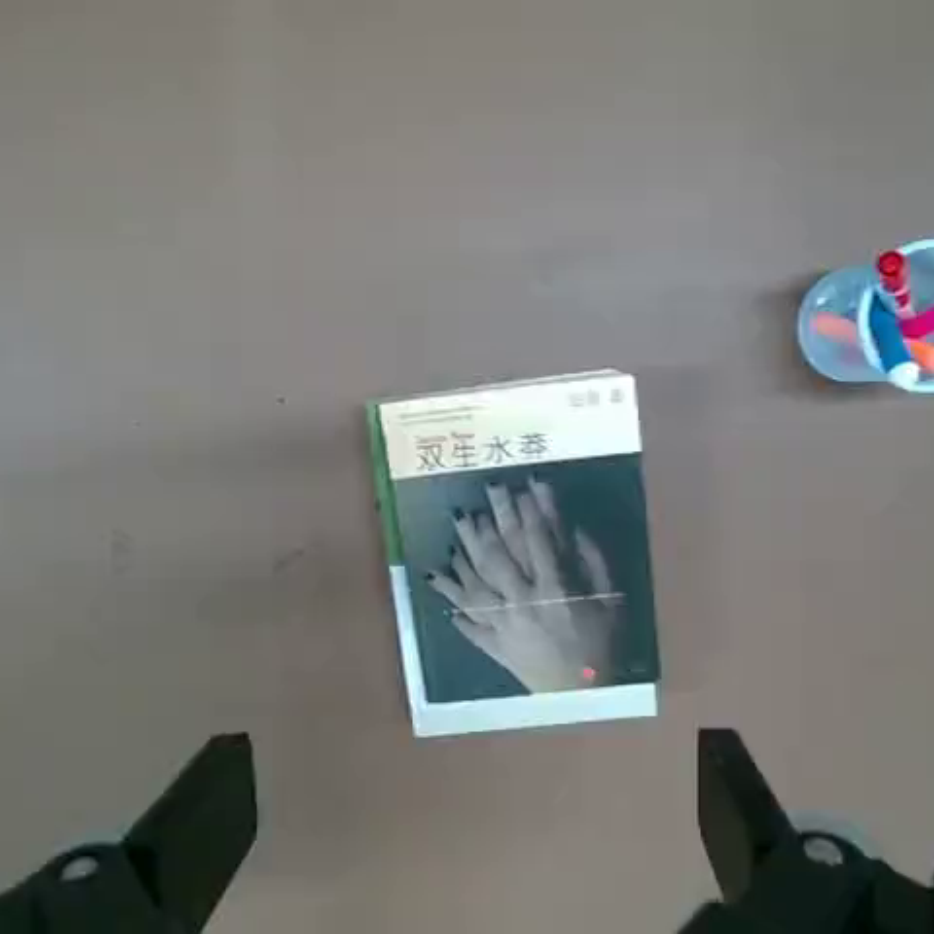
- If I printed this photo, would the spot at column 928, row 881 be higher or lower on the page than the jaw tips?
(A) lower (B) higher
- (A) lower
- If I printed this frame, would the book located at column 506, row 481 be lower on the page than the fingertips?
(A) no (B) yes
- (A) no
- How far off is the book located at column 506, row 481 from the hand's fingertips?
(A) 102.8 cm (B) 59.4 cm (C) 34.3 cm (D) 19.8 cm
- (C) 34.3 cm
